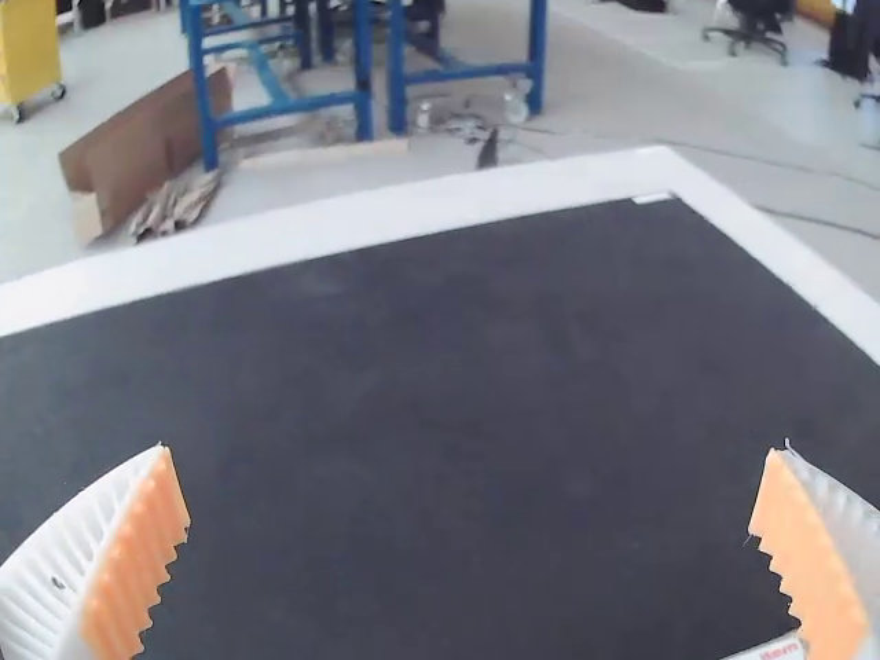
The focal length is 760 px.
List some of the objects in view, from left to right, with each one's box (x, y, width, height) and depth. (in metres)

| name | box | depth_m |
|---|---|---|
| brown cardboard box | [59, 67, 172, 175] | 2.526 |
| blue metal frame | [386, 0, 161, 135] | 3.365 |
| clear plastic bottle | [415, 100, 17, 33] | 3.365 |
| clear plastic bottle | [503, 88, 26, 37] | 3.502 |

